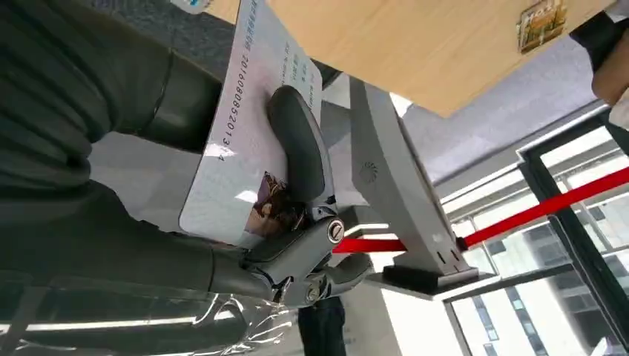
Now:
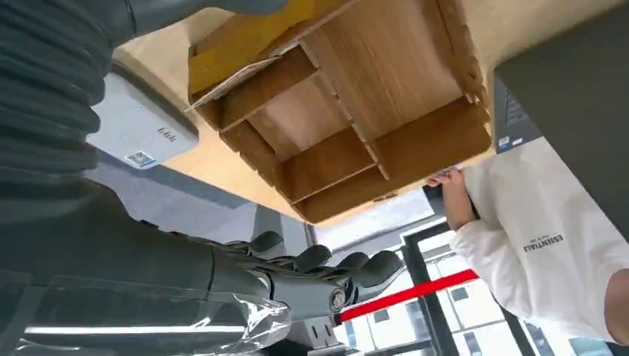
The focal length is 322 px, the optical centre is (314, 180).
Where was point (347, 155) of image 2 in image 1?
out of view
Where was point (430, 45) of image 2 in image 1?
out of view
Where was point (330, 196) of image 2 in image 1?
out of view
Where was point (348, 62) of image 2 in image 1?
out of view
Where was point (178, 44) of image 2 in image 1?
out of view
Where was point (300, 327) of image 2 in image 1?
[421, 253]
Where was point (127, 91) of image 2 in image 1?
out of view
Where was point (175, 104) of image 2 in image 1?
out of view
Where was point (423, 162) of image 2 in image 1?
out of view
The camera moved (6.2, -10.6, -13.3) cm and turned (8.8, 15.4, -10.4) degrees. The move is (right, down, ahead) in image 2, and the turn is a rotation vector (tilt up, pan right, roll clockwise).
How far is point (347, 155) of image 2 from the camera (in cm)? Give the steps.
In image 1: out of view, so can't triangulate
Estimated depth ≈ 31.8 cm
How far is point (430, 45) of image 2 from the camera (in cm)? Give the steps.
In image 1: out of view, so can't triangulate
Estimated depth ≈ 27.1 cm
